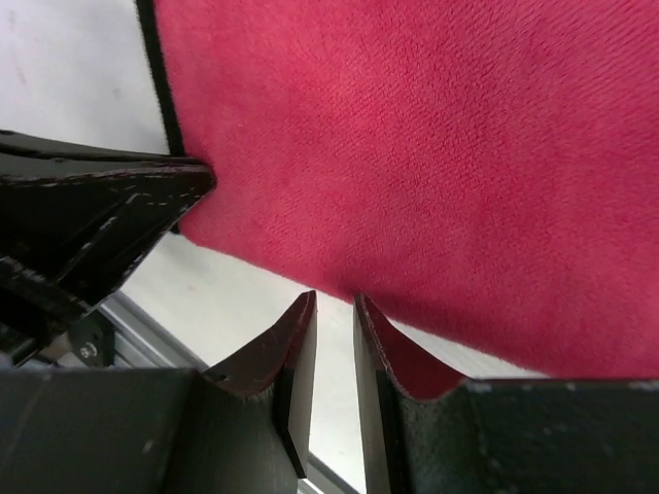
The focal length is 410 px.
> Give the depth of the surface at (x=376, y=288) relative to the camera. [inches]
6.7 in
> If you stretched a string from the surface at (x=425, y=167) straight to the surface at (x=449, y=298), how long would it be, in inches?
2.0 in
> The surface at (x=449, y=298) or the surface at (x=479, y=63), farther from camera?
The surface at (x=449, y=298)
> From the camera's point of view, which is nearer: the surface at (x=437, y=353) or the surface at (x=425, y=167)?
The surface at (x=425, y=167)
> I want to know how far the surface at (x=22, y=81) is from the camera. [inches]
9.9 in
